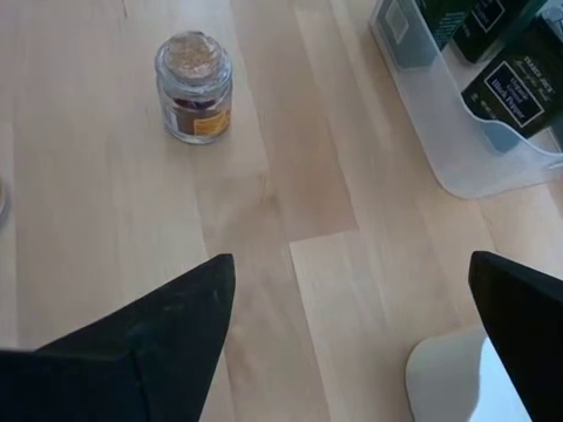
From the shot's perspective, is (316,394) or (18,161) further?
(18,161)

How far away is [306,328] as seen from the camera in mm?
214

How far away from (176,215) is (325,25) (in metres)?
0.193

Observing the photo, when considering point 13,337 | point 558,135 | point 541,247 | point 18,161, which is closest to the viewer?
point 13,337

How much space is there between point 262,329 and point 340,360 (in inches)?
1.87

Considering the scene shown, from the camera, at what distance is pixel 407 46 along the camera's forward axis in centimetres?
26.1

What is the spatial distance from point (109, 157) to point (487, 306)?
215 millimetres

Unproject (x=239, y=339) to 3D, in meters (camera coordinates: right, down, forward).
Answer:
(-0.022, 0.069, 0.207)

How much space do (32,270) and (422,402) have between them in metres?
0.212

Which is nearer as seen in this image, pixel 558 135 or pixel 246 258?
pixel 246 258

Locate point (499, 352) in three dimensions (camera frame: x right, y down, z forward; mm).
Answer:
(53, 35, 88)

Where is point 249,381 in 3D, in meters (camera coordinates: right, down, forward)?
(-0.017, 0.089, 0.200)

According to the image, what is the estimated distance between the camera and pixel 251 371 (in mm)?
202

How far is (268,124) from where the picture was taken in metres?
0.258

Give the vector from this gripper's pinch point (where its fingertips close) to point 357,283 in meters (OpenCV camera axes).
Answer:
(0.027, 0.025, 0.120)

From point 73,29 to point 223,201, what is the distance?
0.507 ft

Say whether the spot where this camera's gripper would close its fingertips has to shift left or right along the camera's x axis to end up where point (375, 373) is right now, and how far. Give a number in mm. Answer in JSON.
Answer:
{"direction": "right", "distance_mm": 34}

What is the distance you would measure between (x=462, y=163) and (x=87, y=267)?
0.227 metres

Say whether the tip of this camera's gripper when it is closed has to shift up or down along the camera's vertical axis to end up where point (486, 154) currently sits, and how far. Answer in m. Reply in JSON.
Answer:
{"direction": "up", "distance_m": 0.052}

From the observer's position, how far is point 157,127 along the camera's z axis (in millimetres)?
244

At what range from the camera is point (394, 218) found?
0.813 ft

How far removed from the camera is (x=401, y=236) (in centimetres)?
24.4

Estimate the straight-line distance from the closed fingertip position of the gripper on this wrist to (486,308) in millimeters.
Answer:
37

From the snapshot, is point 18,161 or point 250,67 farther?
point 250,67

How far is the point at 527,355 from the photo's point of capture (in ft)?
0.256

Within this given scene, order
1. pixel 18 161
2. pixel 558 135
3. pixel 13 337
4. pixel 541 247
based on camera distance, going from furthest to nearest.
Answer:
1. pixel 558 135
2. pixel 541 247
3. pixel 18 161
4. pixel 13 337

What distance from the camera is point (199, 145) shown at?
0.244 metres
